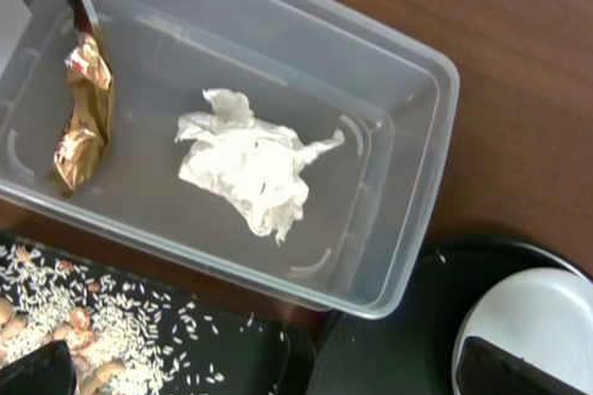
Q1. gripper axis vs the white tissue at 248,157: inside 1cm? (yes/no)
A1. No.

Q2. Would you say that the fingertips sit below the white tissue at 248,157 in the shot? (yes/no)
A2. Yes.

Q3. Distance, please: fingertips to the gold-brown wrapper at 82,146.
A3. 25.3cm.

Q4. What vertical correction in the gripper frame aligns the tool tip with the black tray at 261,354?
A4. Down: 17.1cm.

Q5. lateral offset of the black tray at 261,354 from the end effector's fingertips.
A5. Left: 0.6cm.

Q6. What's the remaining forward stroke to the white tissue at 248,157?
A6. 21.6cm.

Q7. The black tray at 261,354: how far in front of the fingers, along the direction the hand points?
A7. 17.4cm.

